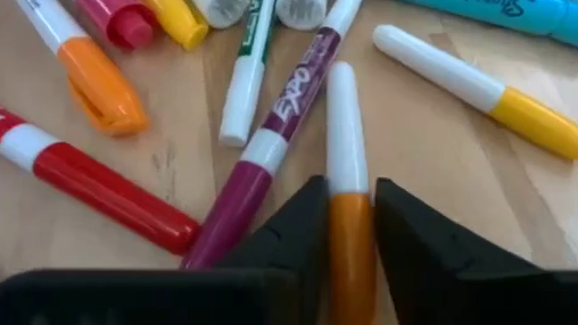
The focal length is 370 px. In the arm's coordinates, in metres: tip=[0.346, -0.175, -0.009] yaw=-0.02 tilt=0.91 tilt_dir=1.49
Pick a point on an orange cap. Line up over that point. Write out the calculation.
Orange cap: pixel (352, 249)
Spot straight below the gripper: (351, 197)
Gap right in the image ≈ -0.002 m
Gap up in the image ≈ -0.018 m
Image right, in the arm's axes = (cos(yaw), sin(yaw)) = (cos(-0.02), sin(-0.02)) = (1.000, -0.020)
Image up, in the arm's axes = (-sin(yaw), cos(yaw)) = (0.020, 1.000)
Move = gap right × image right + gap up × image up = -0.002 × (1.000, -0.020) + (-0.018) × (0.020, 1.000) = (-0.002, -0.018) m
Goal = tip + move = (0.346, -0.175) + (-0.002, -0.018) = (0.344, -0.193) m
Distance to move = √((-0.002)² + (-0.018)²) = 0.018 m
Lined up to begin with (within 0.02 m)? 0.018 < 0.02, so yes
